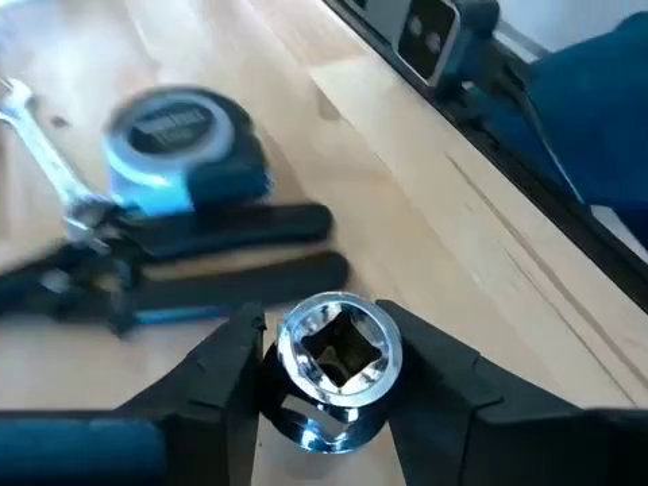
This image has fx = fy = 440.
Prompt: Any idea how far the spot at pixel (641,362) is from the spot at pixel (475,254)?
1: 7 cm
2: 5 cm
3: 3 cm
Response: 1

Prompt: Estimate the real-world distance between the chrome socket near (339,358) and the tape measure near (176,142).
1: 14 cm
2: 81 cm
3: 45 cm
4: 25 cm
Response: 1

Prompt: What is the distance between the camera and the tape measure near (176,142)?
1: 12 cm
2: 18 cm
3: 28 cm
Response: 2

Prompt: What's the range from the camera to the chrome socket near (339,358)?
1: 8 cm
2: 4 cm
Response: 1

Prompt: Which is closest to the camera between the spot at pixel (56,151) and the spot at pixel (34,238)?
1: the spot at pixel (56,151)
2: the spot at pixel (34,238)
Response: 2

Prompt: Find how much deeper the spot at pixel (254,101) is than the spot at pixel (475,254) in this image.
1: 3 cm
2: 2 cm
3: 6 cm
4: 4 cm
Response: 3

